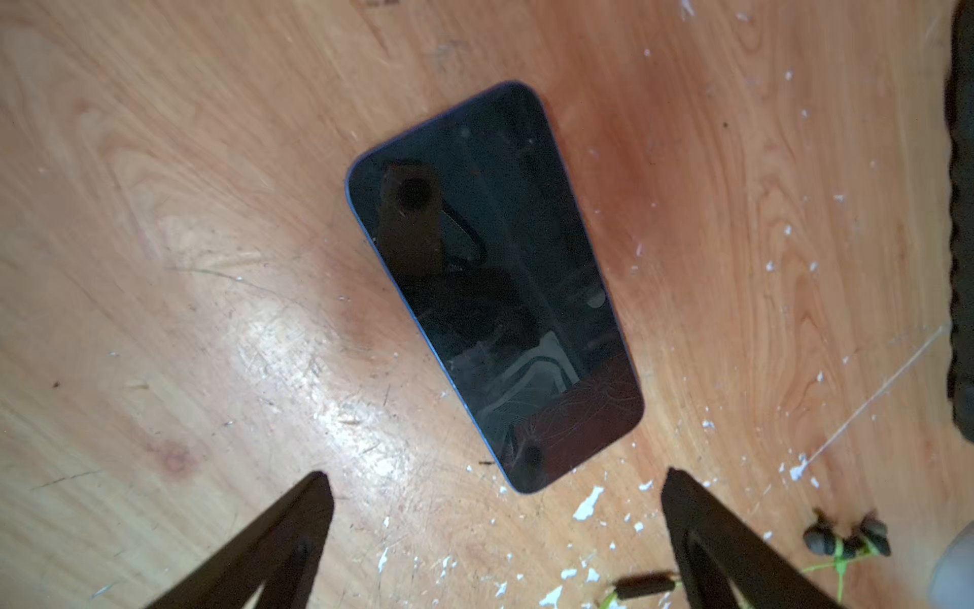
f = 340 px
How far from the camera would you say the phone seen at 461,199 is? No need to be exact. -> 121 millimetres
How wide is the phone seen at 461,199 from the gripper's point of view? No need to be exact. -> 73 millimetres
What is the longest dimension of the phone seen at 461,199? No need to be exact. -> 147 millimetres
